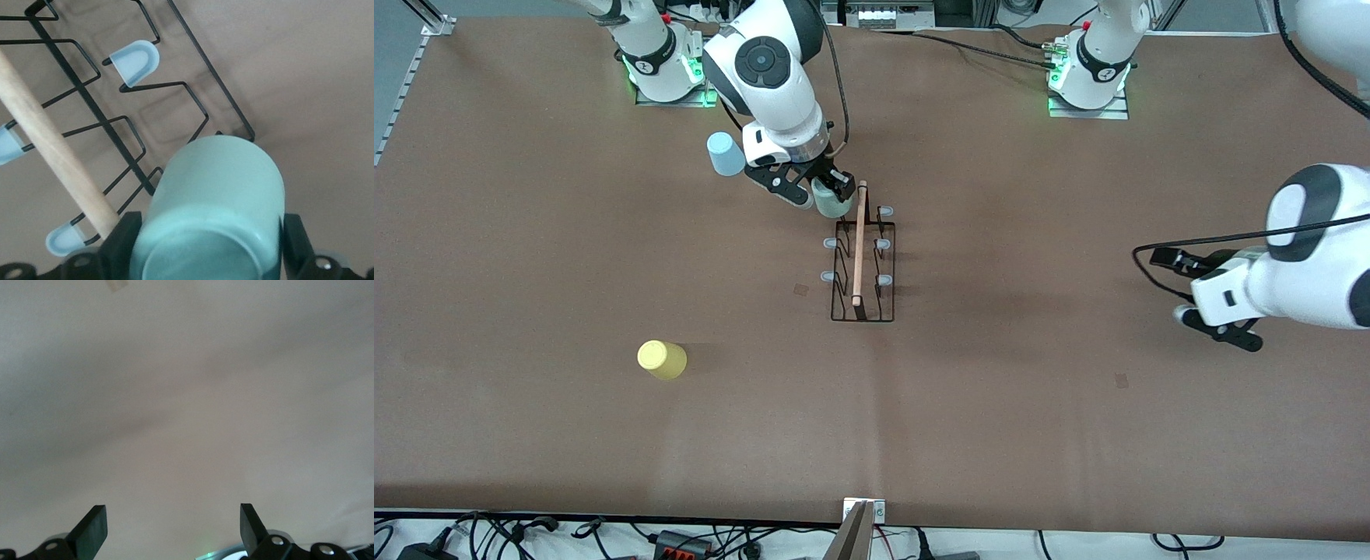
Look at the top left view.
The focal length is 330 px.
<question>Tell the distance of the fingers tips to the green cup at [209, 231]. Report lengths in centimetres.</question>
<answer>4.2 cm away.</answer>
